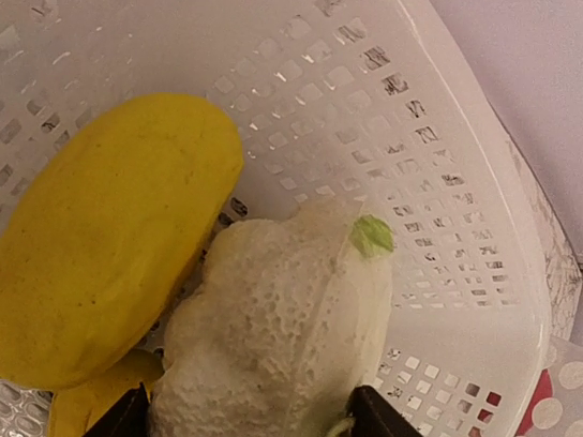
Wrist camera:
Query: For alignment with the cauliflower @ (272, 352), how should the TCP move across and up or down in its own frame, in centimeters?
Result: 0.5 cm to the right and 2.8 cm up.
